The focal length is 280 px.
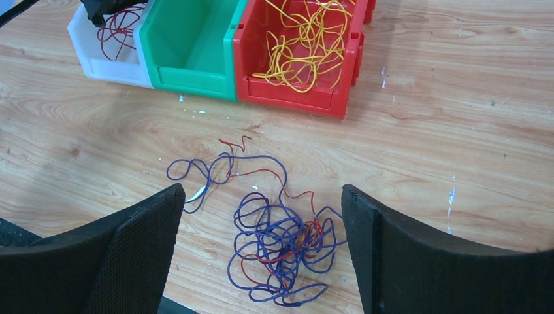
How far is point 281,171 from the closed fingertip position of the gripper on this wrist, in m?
0.158

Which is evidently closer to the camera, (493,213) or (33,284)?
(33,284)

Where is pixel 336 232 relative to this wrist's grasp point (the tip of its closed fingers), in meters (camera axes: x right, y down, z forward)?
(0.066, 0.055, 0.123)

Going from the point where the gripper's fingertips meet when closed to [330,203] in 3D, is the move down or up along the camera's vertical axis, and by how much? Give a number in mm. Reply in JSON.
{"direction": "down", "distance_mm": 28}

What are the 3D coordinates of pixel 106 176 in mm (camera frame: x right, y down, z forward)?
(-219, 28, 364)

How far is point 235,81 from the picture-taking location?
303mm

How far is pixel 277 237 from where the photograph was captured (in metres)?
0.278

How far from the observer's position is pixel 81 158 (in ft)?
1.263

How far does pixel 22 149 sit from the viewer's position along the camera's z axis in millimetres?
422

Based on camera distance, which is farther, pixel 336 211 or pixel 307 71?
pixel 307 71

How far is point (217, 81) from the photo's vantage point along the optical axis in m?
0.312

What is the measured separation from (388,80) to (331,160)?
0.365 ft

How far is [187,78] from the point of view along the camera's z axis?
0.328 meters

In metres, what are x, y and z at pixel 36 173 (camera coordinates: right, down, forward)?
(-0.342, 0.025, 0.398)

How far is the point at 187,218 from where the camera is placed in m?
0.316

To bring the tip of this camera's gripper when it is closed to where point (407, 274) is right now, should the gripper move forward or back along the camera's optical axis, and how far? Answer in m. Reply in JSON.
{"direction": "back", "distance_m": 0.073}

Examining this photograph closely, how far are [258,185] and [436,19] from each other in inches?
10.86

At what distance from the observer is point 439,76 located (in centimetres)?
29.6

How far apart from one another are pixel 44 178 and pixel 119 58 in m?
0.202

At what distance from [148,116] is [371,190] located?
0.979ft

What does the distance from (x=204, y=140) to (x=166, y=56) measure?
117 mm

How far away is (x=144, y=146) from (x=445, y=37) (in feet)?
1.256

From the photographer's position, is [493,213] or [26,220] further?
[26,220]

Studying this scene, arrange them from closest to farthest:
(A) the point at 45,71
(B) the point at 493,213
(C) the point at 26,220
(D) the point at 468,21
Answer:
(B) the point at 493,213 → (D) the point at 468,21 → (C) the point at 26,220 → (A) the point at 45,71

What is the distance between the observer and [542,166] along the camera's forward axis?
0.810 ft

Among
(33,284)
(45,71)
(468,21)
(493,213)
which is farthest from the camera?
(45,71)

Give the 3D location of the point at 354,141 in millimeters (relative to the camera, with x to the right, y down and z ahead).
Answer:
(84, -15, 296)
